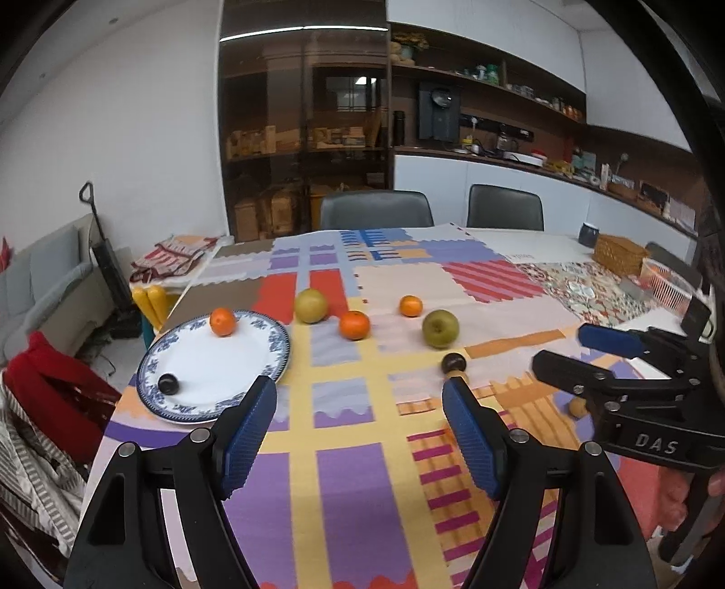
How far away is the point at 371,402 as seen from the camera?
28.1cm

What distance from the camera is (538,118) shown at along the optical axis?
1.427 metres

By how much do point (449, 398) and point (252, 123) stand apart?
4.954ft

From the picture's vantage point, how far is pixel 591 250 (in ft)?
2.509

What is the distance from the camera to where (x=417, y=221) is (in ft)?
2.810

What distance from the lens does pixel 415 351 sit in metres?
0.347

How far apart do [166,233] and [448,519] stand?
6.496 feet

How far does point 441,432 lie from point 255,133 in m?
1.484

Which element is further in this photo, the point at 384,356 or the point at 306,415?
the point at 384,356

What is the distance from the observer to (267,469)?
211mm

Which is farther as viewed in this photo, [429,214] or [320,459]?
[429,214]

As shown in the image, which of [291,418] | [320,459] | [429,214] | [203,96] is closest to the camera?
[320,459]

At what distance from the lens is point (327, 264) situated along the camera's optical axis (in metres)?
0.583

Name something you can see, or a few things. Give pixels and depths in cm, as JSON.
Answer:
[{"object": "table", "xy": [345, 453], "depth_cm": 22.9}, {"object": "plate", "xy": [213, 358], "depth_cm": 32.7}]

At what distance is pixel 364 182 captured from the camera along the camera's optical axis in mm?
1453

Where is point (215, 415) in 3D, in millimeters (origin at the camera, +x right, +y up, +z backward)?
(-143, -106, -237)

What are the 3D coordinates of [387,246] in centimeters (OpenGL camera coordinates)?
(7.0, 15.3, -67.8)

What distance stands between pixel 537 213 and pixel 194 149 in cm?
184.8
